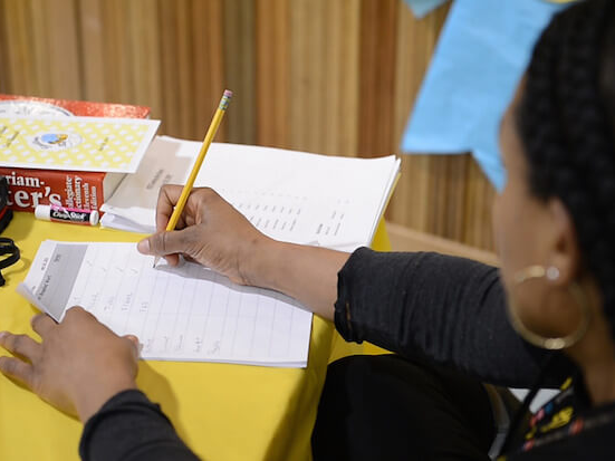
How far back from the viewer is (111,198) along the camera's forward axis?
104 cm

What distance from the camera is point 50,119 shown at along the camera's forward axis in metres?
1.12

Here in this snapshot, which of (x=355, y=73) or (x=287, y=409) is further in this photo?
(x=355, y=73)

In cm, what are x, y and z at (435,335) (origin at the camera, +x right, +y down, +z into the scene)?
(15, 12, 83)

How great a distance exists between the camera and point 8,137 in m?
1.07

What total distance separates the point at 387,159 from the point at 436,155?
3.07 feet

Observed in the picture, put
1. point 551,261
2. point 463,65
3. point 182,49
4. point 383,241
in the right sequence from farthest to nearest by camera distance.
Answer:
point 182,49
point 463,65
point 383,241
point 551,261

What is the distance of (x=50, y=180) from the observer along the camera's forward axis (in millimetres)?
1011

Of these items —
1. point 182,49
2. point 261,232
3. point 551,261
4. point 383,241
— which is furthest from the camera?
point 182,49

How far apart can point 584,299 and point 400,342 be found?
336 mm

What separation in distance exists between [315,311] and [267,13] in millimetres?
1587

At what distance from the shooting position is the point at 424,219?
2141mm

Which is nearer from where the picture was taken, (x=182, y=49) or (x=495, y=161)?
(x=495, y=161)

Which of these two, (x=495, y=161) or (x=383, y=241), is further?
(x=495, y=161)

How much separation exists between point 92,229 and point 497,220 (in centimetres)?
58

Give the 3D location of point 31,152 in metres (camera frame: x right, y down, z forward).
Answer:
(-0.39, -0.11, 1.04)

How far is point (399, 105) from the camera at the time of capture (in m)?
2.06

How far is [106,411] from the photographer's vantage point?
636 millimetres

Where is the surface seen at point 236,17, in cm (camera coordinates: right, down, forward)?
(-22, -66, 226)

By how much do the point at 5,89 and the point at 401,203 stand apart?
1.24m

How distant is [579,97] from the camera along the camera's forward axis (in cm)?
49

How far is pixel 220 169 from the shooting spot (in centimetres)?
111

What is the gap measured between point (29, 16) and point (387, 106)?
3.48 feet
